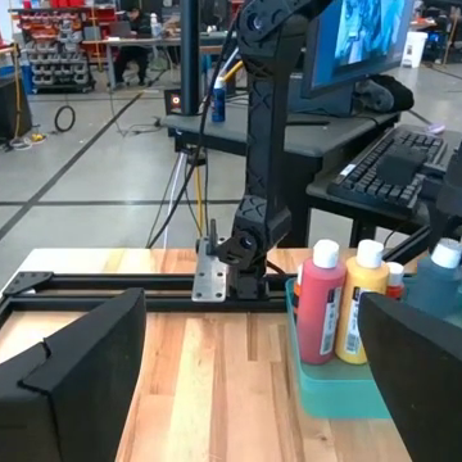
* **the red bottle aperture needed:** 4.5 cm
